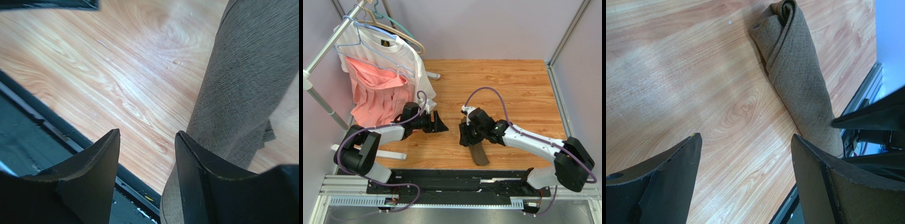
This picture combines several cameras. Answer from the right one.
**Tell me if the spot at (x=787, y=207) is nearer to the camera than 170 mm.
a. No
b. Yes**
a

**Tell me if the napkin at (x=797, y=79) is nearer to the camera than 110 mm.
a. No
b. Yes**
a

**Tell me if the spot at (x=822, y=142) is nearer to the camera than 610 mm.
a. No
b. Yes**
b

**Tell me if the spot at (x=820, y=153) is nearer to the camera than 65 mm.
a. No
b. Yes**
a

**Tell me if the spot at (x=781, y=57) is nearer to the camera than 130 mm.
a. Yes
b. No**
b

**Tell me if the spot at (x=615, y=137) is nearer to the camera than 53 mm.
a. Yes
b. No**
b

**the depth at the spot at (x=666, y=67)?
a. 151 mm
b. 259 mm**
a

**What's the z-distance of the spot at (x=728, y=82) from the camera?
a. 110 mm
b. 199 mm**
b

